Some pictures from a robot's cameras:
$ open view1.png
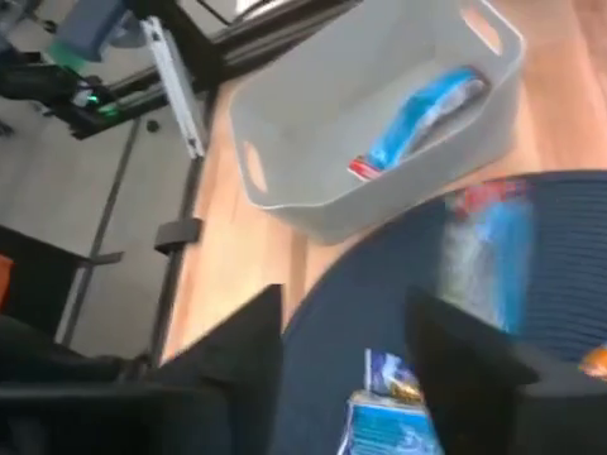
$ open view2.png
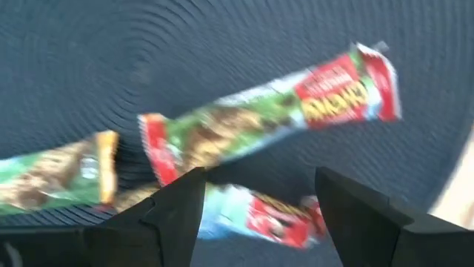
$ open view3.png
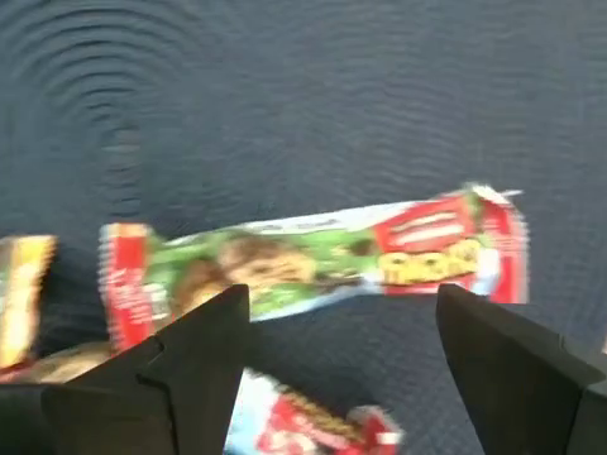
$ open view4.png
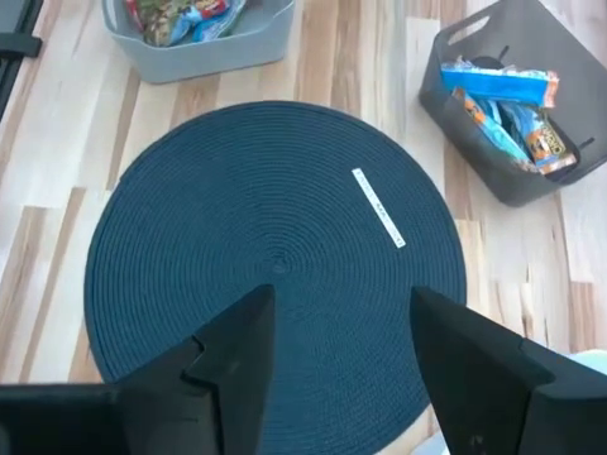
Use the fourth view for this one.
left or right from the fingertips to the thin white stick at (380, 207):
Right.
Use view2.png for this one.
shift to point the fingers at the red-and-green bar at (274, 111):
Right: 0.008m, up: 0.024m.
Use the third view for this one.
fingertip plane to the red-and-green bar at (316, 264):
0.020m.
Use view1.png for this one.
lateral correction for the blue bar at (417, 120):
Right.
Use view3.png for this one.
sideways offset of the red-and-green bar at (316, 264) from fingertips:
Left: 0.007m.
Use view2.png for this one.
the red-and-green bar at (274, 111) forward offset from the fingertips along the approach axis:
0.023m.
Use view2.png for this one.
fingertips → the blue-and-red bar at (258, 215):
0.025m.
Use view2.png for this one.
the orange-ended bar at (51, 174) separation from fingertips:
0.118m.
